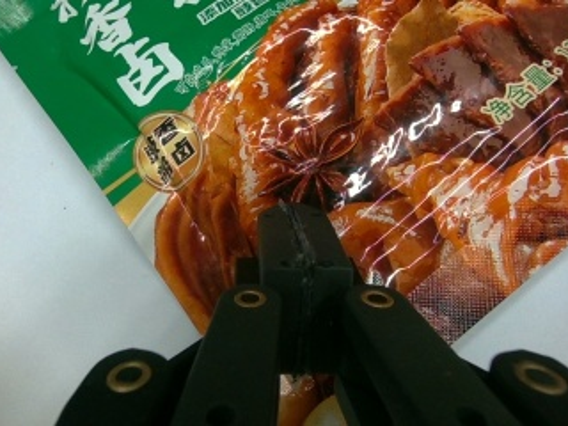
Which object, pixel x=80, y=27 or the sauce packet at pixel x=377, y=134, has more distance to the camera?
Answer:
Pixel x=80, y=27 sits farther back.
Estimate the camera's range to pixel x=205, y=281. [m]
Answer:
Estimated at 0.114 m.
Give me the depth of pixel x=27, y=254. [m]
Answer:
0.129 m.
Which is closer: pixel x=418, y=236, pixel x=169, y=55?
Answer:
Pretty sure it's pixel x=418, y=236.
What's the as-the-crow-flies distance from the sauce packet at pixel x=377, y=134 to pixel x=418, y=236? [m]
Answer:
About 0.031 m, straight-line.
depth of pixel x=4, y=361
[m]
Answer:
Somewhere near 0.119 m.
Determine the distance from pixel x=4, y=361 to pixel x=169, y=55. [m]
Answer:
Just about 0.116 m.
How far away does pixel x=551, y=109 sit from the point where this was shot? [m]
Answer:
About 0.111 m from the camera.
